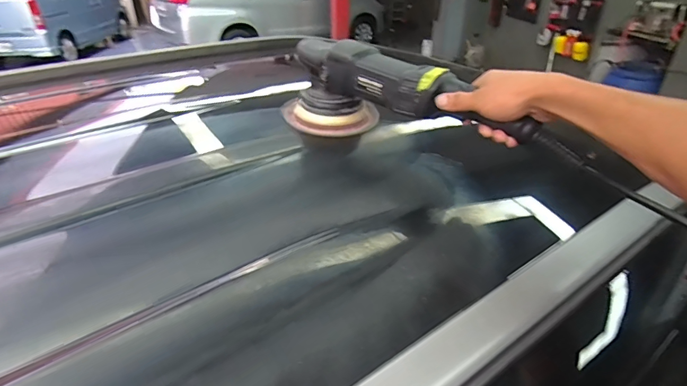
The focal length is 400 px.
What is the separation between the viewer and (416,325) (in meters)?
0.38

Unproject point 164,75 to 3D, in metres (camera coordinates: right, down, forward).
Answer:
(-0.508, -0.333, 1.143)

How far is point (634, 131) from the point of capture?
362mm

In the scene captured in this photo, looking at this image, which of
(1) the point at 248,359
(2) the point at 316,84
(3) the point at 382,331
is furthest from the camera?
(2) the point at 316,84

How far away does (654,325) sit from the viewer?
1.50 m

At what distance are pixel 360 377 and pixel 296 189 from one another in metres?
0.43

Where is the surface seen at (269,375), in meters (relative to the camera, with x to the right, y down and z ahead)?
(-0.060, 0.149, 0.330)

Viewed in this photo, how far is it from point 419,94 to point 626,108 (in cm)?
23.8

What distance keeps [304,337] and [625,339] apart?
1.70 m

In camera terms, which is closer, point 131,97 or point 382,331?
point 382,331

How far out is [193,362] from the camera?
334 mm

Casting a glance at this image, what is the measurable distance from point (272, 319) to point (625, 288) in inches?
55.83

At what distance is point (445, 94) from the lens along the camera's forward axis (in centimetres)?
50.8

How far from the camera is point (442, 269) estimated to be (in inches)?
17.42

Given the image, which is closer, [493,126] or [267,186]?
[493,126]

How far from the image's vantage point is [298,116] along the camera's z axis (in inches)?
27.47

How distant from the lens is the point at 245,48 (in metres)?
1.16

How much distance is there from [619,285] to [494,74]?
4.075ft

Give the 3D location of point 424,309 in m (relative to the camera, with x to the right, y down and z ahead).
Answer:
(0.080, 0.115, 0.397)

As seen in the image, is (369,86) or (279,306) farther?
(369,86)

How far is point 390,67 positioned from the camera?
1.882 ft

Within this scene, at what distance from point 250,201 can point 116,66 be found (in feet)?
2.20

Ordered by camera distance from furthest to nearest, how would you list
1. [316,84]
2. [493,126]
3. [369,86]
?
[316,84] → [369,86] → [493,126]
